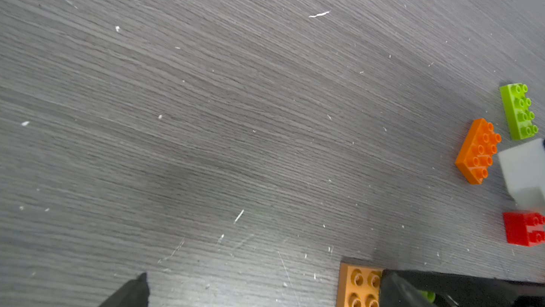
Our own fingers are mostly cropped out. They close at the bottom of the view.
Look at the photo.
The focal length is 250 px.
Centering the tool tip on the green brick located at x=515, y=100 calls for a sideways translation of 31.2 cm right.
The forward offset of the green brick located at x=515, y=100 from the gripper's fingertips along the gripper's pointing direction is 23.7 cm.
Aligning the fingers with the green brick located at x=515, y=100, as seen in the wrist camera, takes a vertical move of 0.3 cm up.
